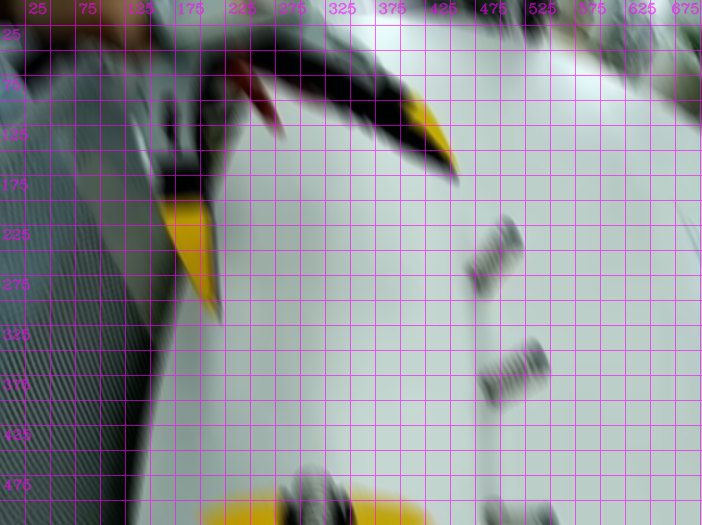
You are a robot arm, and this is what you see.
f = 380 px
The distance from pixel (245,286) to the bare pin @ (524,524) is 223mm.
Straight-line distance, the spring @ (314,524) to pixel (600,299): 296mm.
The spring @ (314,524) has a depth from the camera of 92mm.
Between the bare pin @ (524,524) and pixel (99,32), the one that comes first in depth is the bare pin @ (524,524).
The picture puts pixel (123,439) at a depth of 204mm.
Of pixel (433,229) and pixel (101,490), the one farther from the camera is pixel (433,229).
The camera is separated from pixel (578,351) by 247mm.
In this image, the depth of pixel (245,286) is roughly 249mm.
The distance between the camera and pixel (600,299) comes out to 276mm.
